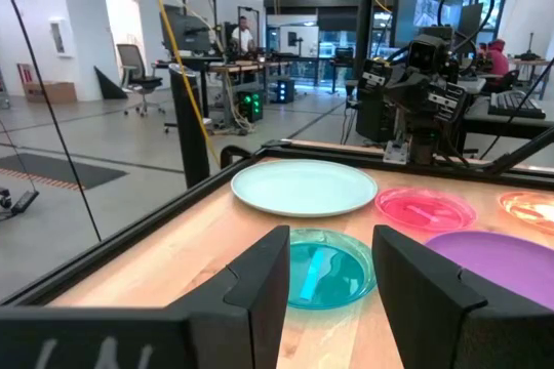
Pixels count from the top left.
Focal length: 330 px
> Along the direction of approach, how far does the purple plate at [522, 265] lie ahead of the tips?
25.8 cm
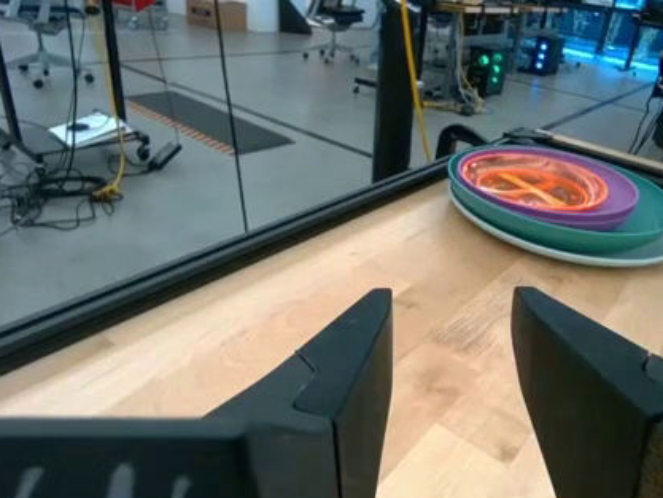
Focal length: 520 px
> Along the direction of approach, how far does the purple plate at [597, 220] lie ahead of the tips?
37.0 cm
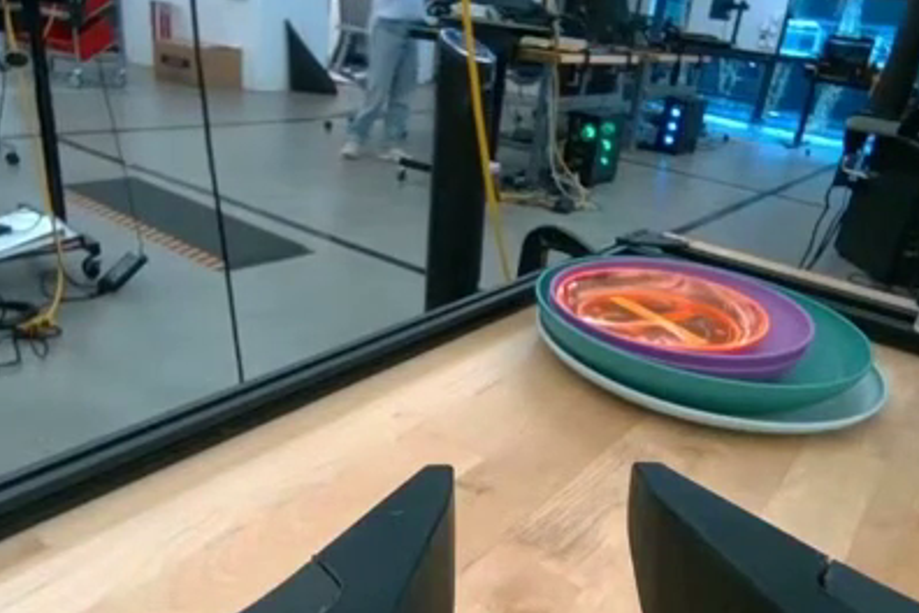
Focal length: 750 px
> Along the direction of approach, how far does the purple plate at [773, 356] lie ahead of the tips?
37.7 cm
